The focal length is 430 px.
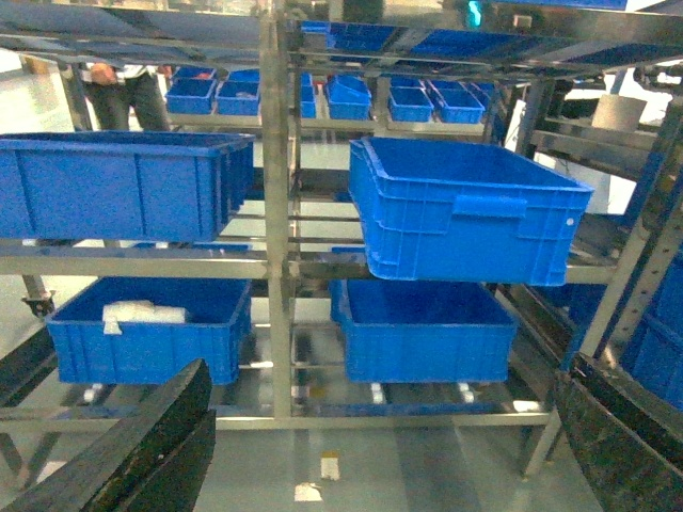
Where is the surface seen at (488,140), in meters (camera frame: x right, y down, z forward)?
(0.449, -0.417, 1.408)

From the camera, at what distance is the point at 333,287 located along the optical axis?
139.4cm

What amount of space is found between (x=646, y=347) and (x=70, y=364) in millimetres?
1350

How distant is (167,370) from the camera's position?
1.03 metres

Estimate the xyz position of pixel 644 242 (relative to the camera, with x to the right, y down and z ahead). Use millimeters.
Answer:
(542, -46, 793)

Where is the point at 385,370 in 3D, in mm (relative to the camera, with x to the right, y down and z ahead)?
(87, 259, 1080)

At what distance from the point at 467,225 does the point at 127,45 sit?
2.573ft

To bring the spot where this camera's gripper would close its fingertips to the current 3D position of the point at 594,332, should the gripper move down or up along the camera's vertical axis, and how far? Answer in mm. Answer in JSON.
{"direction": "down", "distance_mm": 114}

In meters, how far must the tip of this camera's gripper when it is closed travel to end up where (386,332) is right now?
0.94

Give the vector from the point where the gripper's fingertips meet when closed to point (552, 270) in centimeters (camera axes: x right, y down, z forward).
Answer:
(31.3, -1.8, 58.8)

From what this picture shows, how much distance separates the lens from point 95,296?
1146 mm

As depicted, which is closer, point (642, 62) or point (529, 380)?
point (642, 62)

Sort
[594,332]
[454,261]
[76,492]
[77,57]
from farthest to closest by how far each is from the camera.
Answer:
1. [77,57]
2. [594,332]
3. [454,261]
4. [76,492]

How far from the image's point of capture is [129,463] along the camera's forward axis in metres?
0.07

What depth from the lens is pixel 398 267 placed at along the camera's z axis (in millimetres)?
672

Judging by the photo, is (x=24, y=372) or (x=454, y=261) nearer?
(x=454, y=261)

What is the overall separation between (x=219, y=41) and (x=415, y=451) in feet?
3.70

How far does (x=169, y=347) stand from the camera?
100.6cm

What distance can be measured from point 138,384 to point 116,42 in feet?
2.55

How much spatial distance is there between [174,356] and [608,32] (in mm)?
1044

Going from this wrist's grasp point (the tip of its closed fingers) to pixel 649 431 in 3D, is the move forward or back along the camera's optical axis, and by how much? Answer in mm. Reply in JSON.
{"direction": "back", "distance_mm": 24}

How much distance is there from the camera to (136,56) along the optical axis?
1.03 m

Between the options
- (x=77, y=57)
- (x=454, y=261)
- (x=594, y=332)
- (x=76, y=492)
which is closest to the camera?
(x=76, y=492)

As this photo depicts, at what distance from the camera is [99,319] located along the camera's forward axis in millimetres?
1118

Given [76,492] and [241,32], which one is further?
[241,32]

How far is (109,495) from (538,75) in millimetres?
1247

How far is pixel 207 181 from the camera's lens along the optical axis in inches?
30.08
